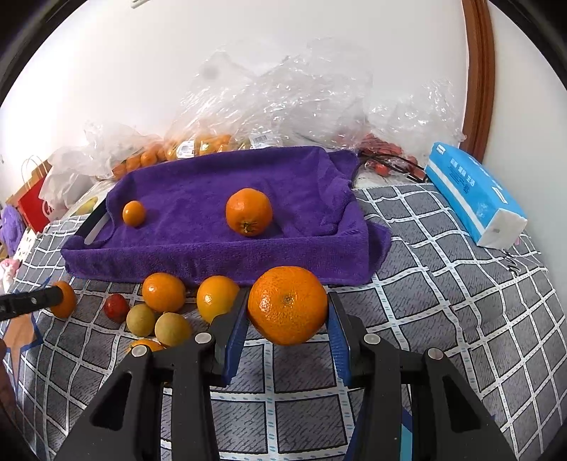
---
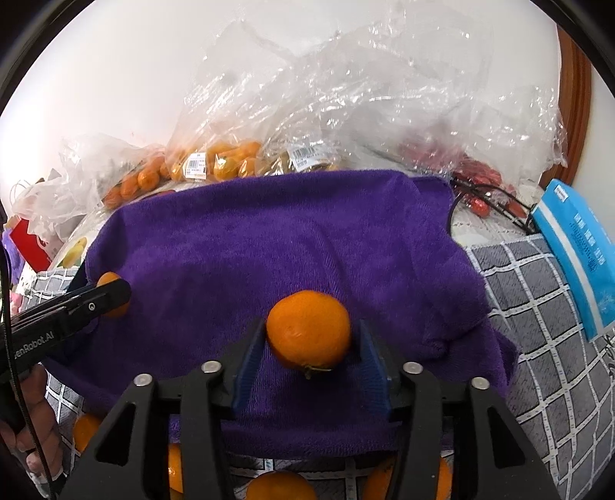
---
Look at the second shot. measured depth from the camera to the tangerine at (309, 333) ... 10 cm
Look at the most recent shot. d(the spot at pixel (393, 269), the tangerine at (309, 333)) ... 9 cm
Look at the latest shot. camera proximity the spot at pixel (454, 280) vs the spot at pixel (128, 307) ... the spot at pixel (454, 280)
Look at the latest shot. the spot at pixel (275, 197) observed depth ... 22 cm
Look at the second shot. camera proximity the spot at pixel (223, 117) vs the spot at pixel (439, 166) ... the spot at pixel (439, 166)
